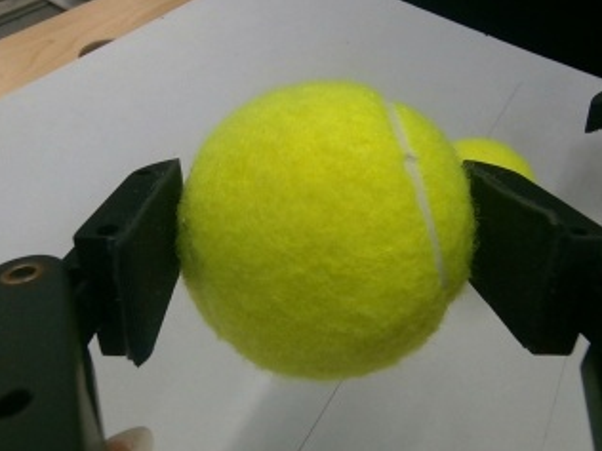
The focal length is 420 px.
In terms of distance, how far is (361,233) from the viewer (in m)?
0.061

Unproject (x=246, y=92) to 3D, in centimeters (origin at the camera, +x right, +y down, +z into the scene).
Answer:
(-4.3, -10.4, 32.2)

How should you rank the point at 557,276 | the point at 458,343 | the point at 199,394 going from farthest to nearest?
the point at 458,343 → the point at 199,394 → the point at 557,276

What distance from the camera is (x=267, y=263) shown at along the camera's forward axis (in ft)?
0.206

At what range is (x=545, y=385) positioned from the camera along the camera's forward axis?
21.0cm

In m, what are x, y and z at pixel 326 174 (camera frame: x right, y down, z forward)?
(0.004, -0.008, 0.062)

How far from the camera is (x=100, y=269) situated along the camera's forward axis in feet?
0.234

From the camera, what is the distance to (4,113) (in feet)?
0.916

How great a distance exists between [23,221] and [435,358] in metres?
0.237

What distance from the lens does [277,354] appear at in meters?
0.070

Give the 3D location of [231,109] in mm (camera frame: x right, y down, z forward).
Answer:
(-52, -87, 308)

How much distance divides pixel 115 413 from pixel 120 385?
0.012 m

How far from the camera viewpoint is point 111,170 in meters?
0.260

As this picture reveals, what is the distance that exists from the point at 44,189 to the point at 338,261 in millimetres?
245

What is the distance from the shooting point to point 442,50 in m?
0.395

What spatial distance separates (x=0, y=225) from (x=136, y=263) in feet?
0.674

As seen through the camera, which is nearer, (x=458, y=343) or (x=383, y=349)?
(x=383, y=349)

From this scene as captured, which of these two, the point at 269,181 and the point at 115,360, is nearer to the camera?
the point at 269,181

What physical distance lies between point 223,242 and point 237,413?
0.145 meters

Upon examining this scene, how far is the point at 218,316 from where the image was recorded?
0.238ft

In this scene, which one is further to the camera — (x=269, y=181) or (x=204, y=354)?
(x=204, y=354)

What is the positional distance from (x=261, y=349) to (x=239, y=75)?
304 millimetres

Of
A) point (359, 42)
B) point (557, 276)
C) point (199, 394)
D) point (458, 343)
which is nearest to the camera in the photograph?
point (557, 276)
